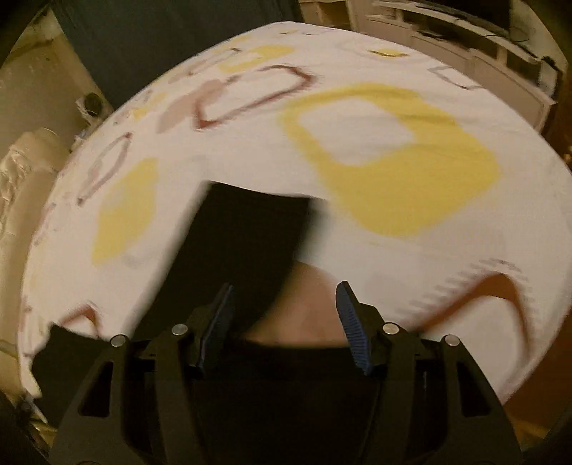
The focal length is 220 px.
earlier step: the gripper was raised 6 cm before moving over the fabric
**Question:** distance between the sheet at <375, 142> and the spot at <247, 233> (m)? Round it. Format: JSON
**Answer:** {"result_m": 0.16}

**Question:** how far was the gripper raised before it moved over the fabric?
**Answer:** 6 cm

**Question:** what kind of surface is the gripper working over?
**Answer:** a bed with a patterned sheet

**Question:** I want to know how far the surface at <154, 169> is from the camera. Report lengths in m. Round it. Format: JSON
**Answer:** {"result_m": 0.32}

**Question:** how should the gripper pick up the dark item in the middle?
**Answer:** pinch it gently by an edge and lift slowly so it doesn't drag or bunch up.

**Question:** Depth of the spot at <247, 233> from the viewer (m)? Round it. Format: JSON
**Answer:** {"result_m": 0.20}

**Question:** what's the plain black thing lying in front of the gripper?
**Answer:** it's a piece of dark fabric, possibly a garment.

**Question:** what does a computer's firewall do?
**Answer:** filters network traffic

